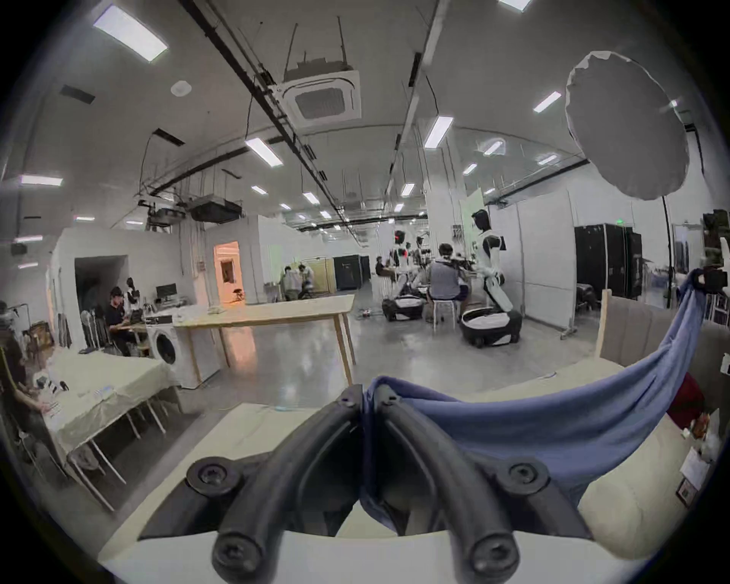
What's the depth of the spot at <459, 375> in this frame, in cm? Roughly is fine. 174 centimetres
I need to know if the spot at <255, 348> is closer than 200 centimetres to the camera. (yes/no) no
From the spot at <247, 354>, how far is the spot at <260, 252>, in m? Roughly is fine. 4.32 metres
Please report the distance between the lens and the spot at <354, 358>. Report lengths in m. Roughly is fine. 2.45 metres
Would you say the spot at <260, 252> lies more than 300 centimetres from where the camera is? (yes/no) yes
